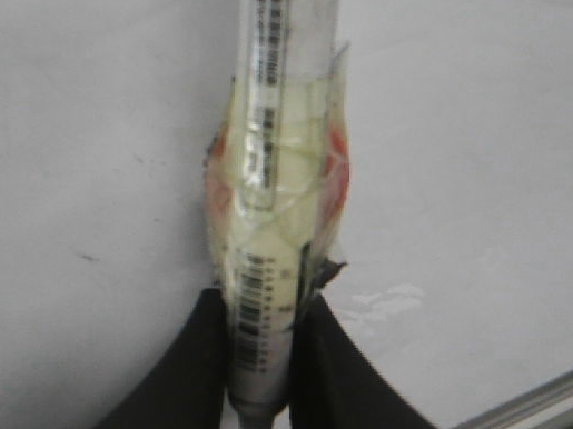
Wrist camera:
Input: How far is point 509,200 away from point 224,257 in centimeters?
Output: 8.5
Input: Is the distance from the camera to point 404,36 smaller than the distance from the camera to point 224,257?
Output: no
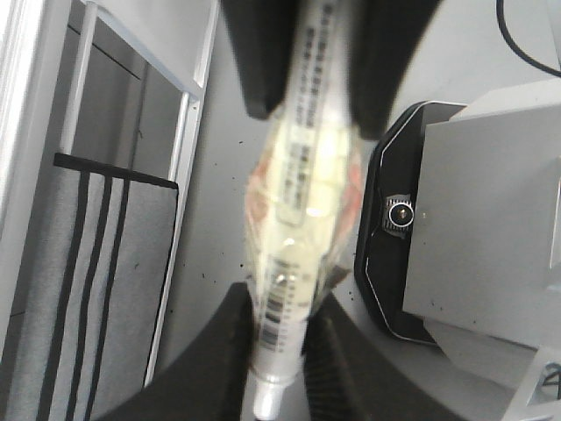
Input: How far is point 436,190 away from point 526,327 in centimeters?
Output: 30.1
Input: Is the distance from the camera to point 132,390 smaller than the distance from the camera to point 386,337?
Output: yes
